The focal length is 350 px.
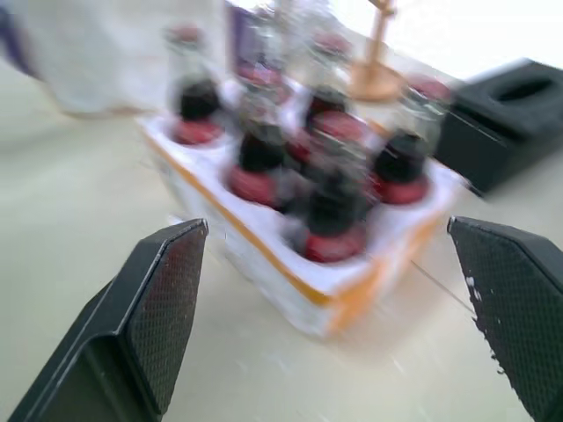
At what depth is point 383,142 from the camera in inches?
9.36

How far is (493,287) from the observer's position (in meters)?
0.079

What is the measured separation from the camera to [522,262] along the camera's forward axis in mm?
70

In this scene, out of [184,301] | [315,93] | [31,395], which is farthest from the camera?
[315,93]

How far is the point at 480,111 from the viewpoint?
376 mm

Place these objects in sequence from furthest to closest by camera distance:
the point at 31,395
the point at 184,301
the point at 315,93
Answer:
the point at 315,93
the point at 184,301
the point at 31,395

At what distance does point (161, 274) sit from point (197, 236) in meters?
0.025

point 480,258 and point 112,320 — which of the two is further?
point 480,258

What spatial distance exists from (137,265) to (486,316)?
8.0 centimetres

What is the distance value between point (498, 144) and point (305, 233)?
27.7 cm

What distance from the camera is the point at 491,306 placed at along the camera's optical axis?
8.0 cm

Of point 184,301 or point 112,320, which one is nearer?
point 112,320

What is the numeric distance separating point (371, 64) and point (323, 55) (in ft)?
1.124

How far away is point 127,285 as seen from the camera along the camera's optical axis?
63 millimetres

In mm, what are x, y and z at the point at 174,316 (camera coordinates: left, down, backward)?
(22, 23, -74)

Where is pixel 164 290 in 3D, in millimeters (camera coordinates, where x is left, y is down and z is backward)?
(23, 16, -70)

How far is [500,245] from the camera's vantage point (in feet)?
0.254

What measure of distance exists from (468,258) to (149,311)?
80 mm

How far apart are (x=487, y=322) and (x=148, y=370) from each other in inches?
2.98

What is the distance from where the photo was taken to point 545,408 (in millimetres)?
65

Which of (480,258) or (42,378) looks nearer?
(42,378)

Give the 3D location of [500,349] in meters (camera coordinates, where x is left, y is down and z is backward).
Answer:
(-0.050, 0.031, -0.076)

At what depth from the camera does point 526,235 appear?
0.250 feet
